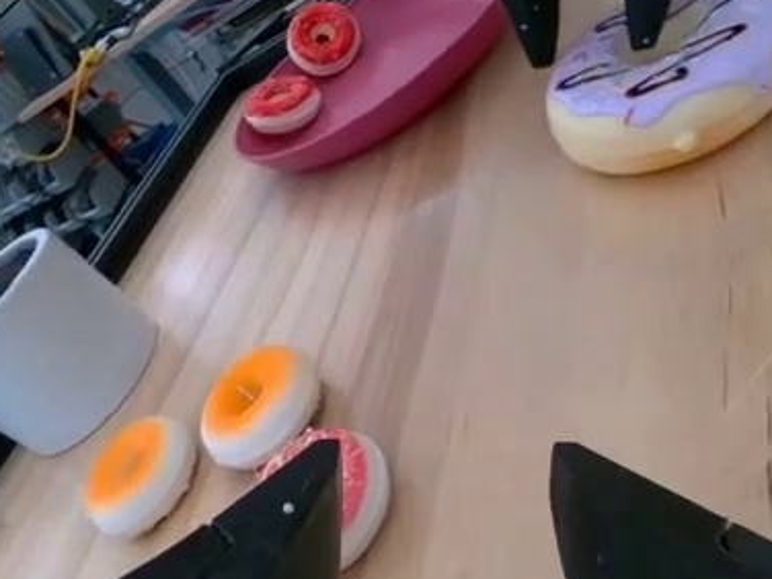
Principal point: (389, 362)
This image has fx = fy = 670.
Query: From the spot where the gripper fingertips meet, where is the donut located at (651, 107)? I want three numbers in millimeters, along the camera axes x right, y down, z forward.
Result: (69, -96, 89)
